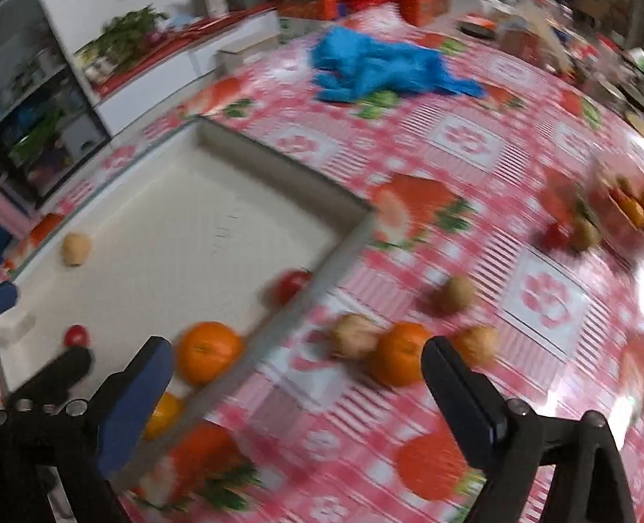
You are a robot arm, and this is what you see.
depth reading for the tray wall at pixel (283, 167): 23.8 centimeters
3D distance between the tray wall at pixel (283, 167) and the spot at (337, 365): 15.0 centimeters
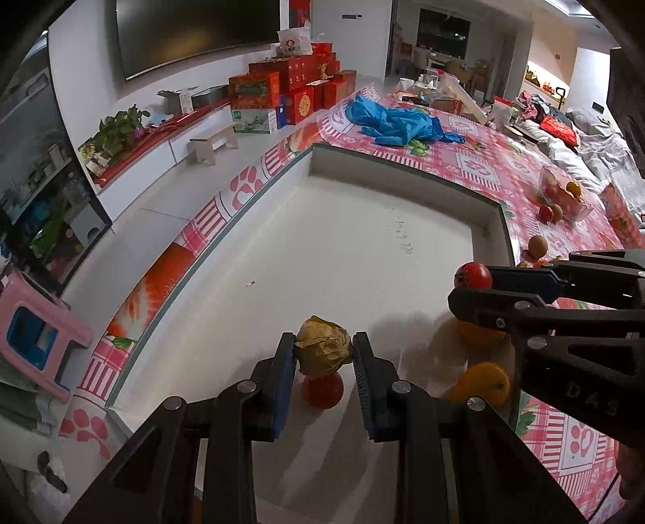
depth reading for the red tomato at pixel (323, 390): 11.5 centimeters
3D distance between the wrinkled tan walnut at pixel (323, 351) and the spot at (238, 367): 6.7 centimeters
